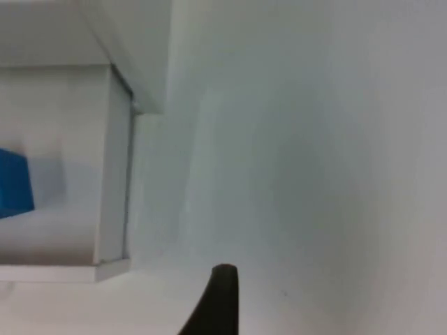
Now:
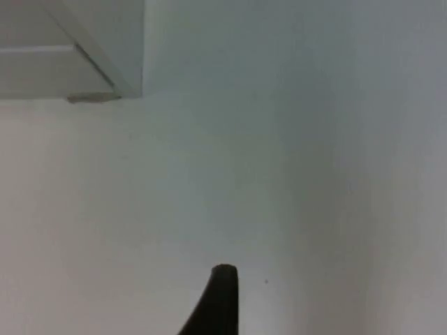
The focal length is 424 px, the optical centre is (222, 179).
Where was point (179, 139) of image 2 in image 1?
[198, 155]
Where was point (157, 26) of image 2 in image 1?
[174, 43]
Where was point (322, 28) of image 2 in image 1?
[338, 44]
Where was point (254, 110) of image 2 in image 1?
[273, 125]
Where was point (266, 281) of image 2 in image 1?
[290, 296]
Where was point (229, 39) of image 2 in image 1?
[246, 55]
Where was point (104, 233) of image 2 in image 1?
[125, 249]
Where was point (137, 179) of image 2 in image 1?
[158, 194]
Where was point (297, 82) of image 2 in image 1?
[314, 97]
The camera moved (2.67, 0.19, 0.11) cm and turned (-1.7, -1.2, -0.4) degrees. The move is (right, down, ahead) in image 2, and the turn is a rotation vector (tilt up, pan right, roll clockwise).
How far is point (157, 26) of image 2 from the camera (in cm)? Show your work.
Match in image 1: (174, 43)
Lens distortion: small
Corrected for the turn = (174, 43) rotated by (1.7, 1.2, 0.4) degrees = (184, 29)
Disparity in x = 184 − 157 = 27 px
Pixels from centre = 184 − 222 = -38 px
Depth = (focal length × move right − pixels from centre × move ahead) / disparity = (424 × 2.67 − (-38) × 0.11) / 27 = (1132.08 − (-4.18)) / 27 = 1136.26 / 27 = 42.1 cm
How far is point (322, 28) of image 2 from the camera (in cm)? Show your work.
Match in image 1: (338, 44)
Lens distortion: small
Corrected for the turn = (338, 44) rotated by (1.7, 1.2, 0.4) degrees = (350, 30)
Disparity in x = 350 − 322 = 28 px
Pixels from centre = 350 − 222 = 128 px
Depth = (focal length × move right − pixels from centre × move ahead) / disparity = (424 × 2.67 − 128 × 0.11) / 28 = (1132.08 − 14.08) / 28 = 1118 / 28 = 39.9 cm
